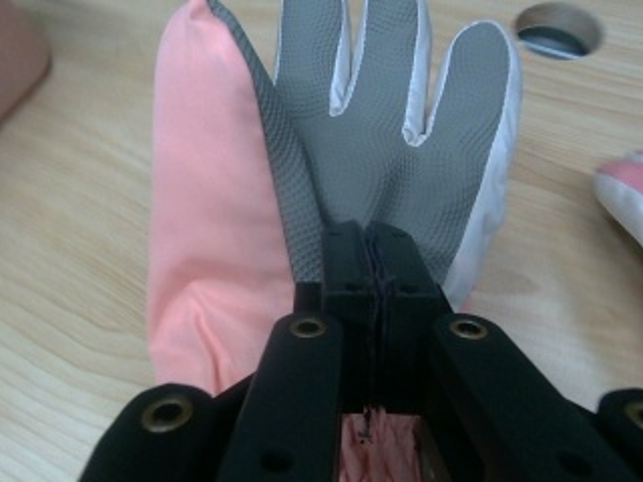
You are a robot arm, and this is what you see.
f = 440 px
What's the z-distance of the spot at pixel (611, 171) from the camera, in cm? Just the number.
17.3

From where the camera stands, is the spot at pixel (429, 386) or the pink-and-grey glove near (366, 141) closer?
spot at pixel (429, 386)

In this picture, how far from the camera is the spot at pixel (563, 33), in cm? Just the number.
27.3

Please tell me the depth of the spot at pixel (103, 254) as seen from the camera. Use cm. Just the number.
21.5

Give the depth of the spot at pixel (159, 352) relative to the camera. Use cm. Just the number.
16.7

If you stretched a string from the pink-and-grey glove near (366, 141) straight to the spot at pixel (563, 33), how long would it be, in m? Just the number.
0.199

